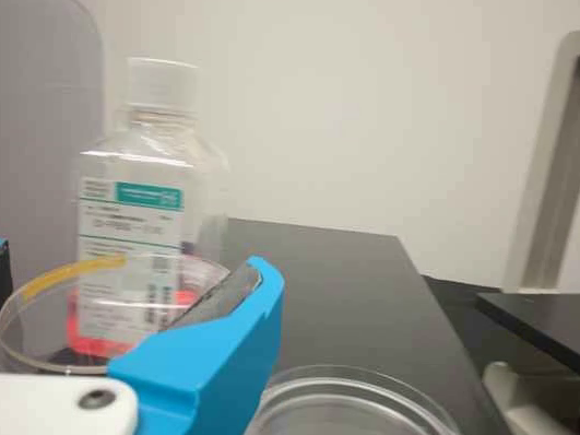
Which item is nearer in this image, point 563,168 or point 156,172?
point 156,172

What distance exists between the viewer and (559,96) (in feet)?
1.304

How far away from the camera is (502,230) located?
1.046 meters

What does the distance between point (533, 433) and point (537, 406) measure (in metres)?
0.030

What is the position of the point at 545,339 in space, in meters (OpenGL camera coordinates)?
(0.162, -0.077, -0.310)

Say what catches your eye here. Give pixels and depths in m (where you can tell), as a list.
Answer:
- white screw cap [162, 85]: 0.251 m
- clear round plastic lid [87, 317]

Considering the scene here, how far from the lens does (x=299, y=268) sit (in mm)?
473

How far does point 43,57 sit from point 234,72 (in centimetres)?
73.4

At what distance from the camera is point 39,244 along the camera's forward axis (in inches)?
12.91

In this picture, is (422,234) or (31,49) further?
(422,234)

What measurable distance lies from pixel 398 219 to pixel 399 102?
250mm

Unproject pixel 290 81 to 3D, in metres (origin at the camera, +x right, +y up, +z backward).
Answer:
(0.000, 0.288, -1.011)

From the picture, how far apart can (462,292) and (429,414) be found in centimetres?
82.5

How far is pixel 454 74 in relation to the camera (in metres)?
0.992

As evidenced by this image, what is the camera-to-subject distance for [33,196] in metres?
0.320

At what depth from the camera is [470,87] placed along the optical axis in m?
0.994

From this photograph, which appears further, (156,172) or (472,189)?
(472,189)

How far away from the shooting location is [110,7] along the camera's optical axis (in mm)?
1010
